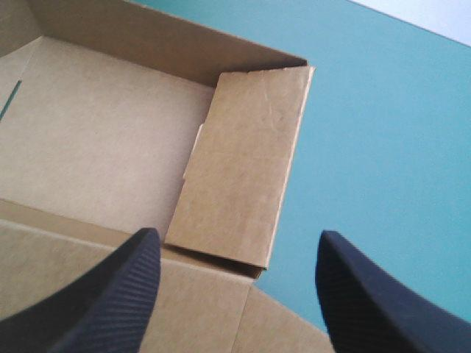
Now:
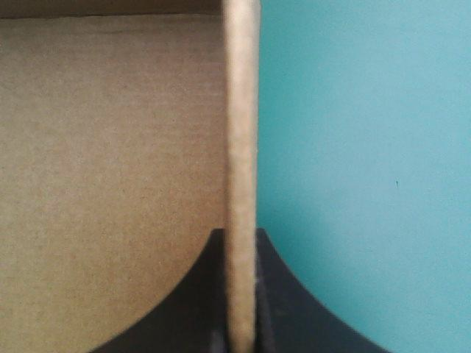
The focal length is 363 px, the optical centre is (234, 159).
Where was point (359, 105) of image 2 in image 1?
hidden
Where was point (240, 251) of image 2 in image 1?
moved
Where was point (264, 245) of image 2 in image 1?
on the gripper
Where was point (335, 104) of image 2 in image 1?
hidden
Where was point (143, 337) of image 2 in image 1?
on the gripper
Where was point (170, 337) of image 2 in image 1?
on the gripper
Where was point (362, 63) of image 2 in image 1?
[250, 29]
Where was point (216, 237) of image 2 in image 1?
on the gripper
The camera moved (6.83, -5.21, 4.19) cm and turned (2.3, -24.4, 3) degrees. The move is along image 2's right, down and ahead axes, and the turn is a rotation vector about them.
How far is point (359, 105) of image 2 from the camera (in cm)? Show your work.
Same point in image 1: hidden, so can't triangulate
Estimated depth ≈ 35.8 cm
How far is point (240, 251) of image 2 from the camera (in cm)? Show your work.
Same point in image 1: it moved, so can't triangulate
Estimated depth ≈ 6.9 cm
